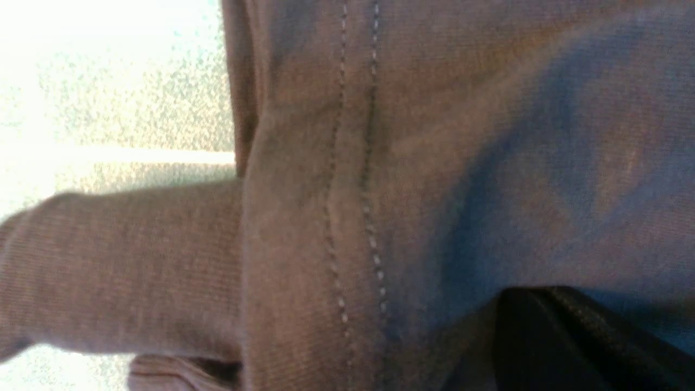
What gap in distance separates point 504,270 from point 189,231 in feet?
0.215

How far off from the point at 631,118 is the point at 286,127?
7.0 centimetres

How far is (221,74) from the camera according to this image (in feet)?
0.355

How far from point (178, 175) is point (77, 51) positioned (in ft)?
0.108

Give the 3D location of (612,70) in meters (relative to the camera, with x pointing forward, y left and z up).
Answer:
(0.099, -0.053, 0.026)

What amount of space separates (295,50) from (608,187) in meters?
0.070

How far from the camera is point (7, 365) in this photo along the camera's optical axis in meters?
0.131

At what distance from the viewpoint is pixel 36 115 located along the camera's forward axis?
10.8 centimetres

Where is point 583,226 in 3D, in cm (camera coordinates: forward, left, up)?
(10.0, -4.8, -0.5)

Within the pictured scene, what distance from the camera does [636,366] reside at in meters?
0.071

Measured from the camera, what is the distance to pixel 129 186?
0.378 ft

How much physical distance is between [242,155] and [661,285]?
9.3cm

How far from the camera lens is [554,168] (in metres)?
0.100

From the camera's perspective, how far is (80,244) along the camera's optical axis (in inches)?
4.00

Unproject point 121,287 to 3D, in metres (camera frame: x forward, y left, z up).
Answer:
(0.099, 0.046, -0.017)

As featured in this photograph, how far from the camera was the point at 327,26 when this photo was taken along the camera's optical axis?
0.331 feet

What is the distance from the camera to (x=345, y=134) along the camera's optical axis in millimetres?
98
